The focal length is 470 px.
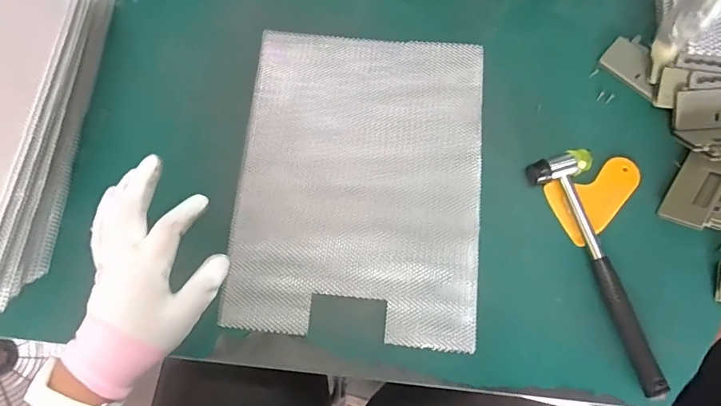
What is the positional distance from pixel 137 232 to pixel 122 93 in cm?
24.2

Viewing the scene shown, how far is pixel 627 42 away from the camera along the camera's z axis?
0.52m

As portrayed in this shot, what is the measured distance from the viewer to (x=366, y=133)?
0.51 meters

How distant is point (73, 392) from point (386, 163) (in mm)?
341

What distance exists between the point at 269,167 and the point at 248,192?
0.111 ft

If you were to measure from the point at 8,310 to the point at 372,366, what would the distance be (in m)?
0.36

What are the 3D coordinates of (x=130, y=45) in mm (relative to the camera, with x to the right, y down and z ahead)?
(-271, -186, 549)

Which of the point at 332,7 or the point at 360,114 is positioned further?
the point at 332,7

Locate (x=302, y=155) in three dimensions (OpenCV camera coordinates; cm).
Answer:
(-6.2, -5.1, 50.0)

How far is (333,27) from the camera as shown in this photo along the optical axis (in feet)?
1.91

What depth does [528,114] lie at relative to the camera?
0.52 m

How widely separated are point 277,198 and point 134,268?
168 mm

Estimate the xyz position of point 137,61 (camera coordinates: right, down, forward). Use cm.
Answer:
(-26.1, -16.6, 54.7)

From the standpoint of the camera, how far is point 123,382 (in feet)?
1.17

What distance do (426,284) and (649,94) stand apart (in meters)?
0.32

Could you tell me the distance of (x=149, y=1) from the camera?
56.9 centimetres

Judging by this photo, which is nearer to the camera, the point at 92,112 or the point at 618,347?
the point at 618,347

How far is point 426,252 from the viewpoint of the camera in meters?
0.48

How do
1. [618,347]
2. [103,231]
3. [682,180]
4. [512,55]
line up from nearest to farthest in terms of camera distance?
[103,231], [618,347], [682,180], [512,55]

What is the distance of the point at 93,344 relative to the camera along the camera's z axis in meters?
0.36

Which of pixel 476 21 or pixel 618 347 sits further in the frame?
pixel 476 21

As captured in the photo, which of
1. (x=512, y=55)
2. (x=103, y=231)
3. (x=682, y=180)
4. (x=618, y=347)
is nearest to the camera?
(x=103, y=231)

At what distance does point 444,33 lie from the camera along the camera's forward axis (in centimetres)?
56.3
